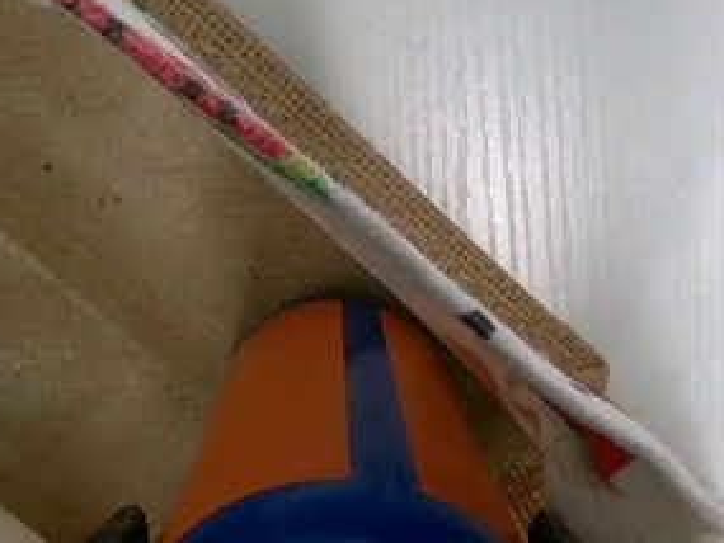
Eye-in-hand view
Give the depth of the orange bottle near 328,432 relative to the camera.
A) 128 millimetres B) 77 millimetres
A)
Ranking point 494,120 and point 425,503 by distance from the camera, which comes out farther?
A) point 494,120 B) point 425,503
A)
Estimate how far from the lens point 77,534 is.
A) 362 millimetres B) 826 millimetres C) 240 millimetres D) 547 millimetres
C)
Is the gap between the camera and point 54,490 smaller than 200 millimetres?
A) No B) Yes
A)
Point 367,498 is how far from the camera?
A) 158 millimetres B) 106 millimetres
B)
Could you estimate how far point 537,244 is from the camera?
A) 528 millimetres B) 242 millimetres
B)
